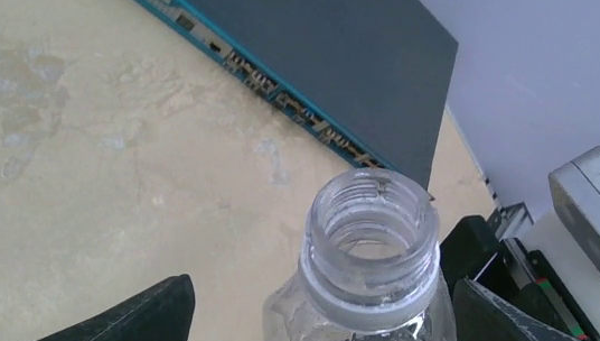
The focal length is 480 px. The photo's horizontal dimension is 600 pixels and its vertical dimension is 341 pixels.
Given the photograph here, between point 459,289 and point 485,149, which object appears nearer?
point 459,289

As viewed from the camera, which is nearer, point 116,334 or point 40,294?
point 116,334

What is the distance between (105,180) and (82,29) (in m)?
0.139

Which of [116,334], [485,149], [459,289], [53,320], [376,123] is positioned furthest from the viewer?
[485,149]

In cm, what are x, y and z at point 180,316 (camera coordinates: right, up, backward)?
(-3.4, -4.2, -13.9)

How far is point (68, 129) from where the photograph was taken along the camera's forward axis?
42.8 centimetres

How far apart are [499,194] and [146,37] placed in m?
0.635

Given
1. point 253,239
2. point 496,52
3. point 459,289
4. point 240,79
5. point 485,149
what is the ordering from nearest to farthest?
point 459,289 → point 253,239 → point 240,79 → point 496,52 → point 485,149

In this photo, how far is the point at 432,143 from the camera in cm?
65.1

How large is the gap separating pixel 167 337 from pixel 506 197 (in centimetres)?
81.1

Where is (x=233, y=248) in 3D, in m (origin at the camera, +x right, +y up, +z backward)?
(-0.065, -0.078, -0.484)

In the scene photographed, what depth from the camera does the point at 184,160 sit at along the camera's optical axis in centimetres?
48.0

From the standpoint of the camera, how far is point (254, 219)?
0.507 m

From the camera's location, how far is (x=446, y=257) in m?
0.230

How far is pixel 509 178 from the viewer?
2.660 feet

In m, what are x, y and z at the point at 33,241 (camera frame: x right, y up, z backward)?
(-0.205, -0.056, -0.388)

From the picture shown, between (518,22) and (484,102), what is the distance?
0.137 m

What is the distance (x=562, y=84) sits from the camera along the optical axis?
0.687 m

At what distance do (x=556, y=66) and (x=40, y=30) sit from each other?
2.108ft

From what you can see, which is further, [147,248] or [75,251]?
[147,248]

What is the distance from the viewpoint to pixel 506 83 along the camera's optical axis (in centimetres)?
74.3

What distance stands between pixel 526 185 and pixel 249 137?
520 millimetres

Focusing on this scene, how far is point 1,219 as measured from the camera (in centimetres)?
38.1
